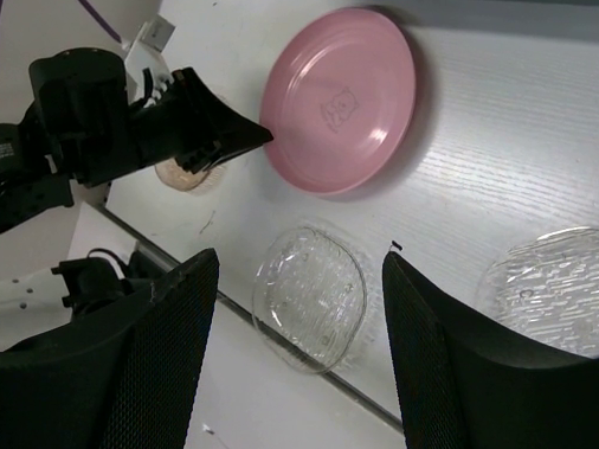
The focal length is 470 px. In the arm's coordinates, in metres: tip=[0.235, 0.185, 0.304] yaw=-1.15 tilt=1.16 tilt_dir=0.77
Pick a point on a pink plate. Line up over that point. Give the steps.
Pink plate: pixel (339, 92)
Going straight down, the gripper lands at: (534, 269)
Gap right in the image ≈ -0.184 m
Gap up in the image ≈ 0.191 m
Image right, in the arm's axes = (cos(yaw), sin(yaw)) = (cos(-1.15), sin(-1.15)) = (0.408, -0.913)
Image up, in the arm's axes = (-sin(yaw), cos(yaw)) = (0.913, 0.408)
Move = gap right × image right + gap up × image up = -0.184 × (0.408, -0.913) + 0.191 × (0.913, 0.408) = (0.099, 0.246) m
New position = tip + move = (0.235, 0.185) + (0.099, 0.246) = (0.334, 0.431) m
Length of the move = √(0.099² + 0.246²) = 0.265 m
Lined up before moving (within 0.02 m)? 0.265 ≥ 0.02, so no
